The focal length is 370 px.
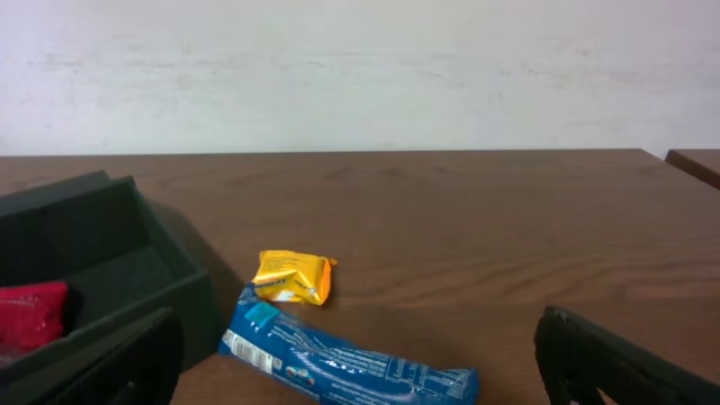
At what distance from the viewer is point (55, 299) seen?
28.5 centimetres

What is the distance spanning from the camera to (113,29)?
1.692 ft

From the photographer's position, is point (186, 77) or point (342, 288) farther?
point (186, 77)

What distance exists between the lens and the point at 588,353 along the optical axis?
7.4cm

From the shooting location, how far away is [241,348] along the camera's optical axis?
0.809 feet

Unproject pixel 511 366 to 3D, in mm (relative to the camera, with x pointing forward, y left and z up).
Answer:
(269, -114, -122)

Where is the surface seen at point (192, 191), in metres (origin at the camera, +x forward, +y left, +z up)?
(0.491, 0.221, 0.012)

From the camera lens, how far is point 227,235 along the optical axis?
0.41 meters

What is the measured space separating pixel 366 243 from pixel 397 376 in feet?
0.60

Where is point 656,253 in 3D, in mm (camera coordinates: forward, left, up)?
(380, -315, -55)

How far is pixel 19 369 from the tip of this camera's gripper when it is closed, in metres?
0.20

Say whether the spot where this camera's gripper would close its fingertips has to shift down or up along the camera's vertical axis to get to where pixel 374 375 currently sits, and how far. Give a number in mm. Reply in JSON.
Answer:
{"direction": "down", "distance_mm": 71}

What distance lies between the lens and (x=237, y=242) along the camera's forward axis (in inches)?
15.60

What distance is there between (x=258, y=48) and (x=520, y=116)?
16.82 inches

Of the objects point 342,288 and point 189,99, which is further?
point 189,99

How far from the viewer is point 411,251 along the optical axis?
1.257ft

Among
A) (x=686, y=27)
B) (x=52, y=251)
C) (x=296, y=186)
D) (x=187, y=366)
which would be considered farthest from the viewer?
(x=686, y=27)

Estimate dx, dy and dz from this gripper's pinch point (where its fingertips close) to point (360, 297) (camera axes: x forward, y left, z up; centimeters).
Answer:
(23.3, -0.4, -5.2)

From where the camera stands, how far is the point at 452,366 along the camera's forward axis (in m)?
0.27

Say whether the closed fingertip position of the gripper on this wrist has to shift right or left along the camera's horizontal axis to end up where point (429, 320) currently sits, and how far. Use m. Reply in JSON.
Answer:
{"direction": "right", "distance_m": 0.061}

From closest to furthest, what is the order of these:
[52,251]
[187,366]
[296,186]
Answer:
[187,366] → [52,251] → [296,186]

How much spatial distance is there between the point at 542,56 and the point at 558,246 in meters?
0.32

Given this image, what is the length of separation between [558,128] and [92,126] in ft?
2.51

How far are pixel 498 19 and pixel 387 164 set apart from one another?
26.5cm

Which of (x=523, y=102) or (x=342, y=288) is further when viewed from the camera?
(x=523, y=102)

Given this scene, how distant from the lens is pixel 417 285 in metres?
0.34

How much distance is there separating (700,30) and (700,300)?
18.07 inches
